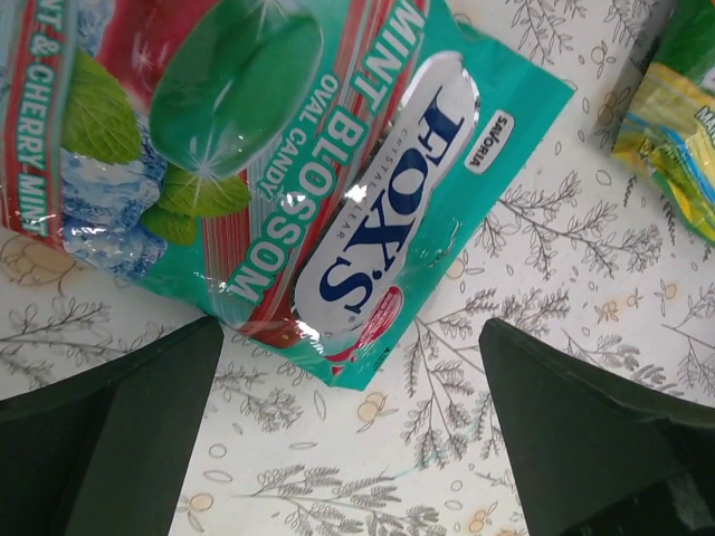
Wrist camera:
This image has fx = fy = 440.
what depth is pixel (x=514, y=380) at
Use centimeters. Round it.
12
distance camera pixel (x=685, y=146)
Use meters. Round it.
0.16
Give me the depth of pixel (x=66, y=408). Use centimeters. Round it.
7
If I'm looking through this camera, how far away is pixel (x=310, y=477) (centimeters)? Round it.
18
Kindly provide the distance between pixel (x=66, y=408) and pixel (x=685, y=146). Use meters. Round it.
0.21
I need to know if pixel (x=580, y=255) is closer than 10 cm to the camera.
nope
